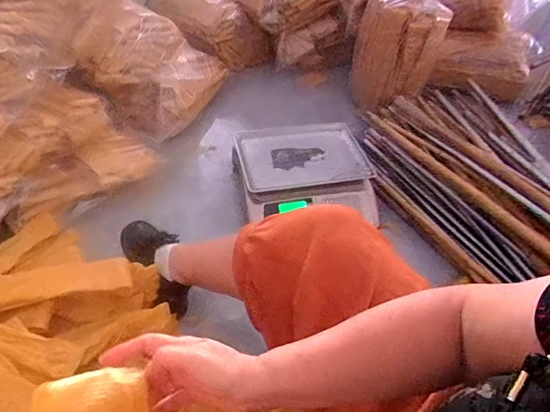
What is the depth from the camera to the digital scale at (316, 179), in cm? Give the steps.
Edges: (234, 170), (374, 171)
Physical size across the view ≈ 37.5 cm
Size in pixels = √((374 − 234)² + (171 − 170)²) = 140 px
Focal length ≈ 400 px
Depth = focal length × physical size ÷ size in pixels = 400 × 37.5 ÷ 140 = 107.1 cm
